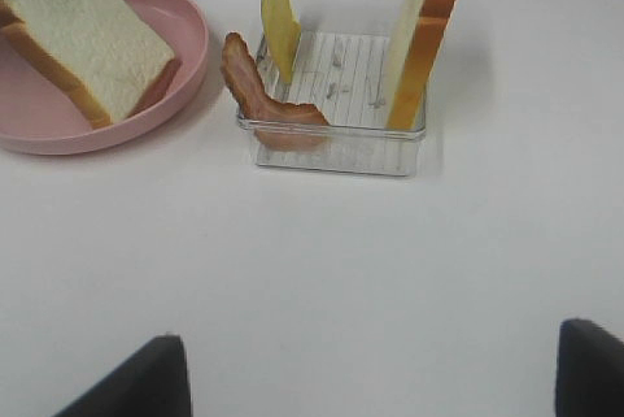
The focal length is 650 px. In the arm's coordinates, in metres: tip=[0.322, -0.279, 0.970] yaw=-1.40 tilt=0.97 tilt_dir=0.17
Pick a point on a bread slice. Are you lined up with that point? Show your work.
Bread slice: pixel (68, 25)
Spot straight below the gripper: below the picture
Offset right in the picture ≈ -0.201 m
Offset up in the picture ≈ 0.329 m
Picture right, in the arm's axes = (cos(yaw), sin(yaw)) = (cos(-1.40), sin(-1.40)) = (0.170, -0.985)
Picture up, in the arm's axes = (-sin(yaw), cos(yaw)) = (0.985, 0.170)
Move = offset right * picture right + offset up * picture up = -0.201 * (0.170, -0.985) + 0.329 * (0.985, 0.170) = (0.290, 0.254) m
Goal = tip + move = (0.322, -0.279) + (0.290, 0.254) = (0.612, -0.025) m
Length of the move = sqrt(0.290^2 + 0.254^2) = 0.386 m
Lined up (within 0.02 m)? 0.386 >= 0.02, so no
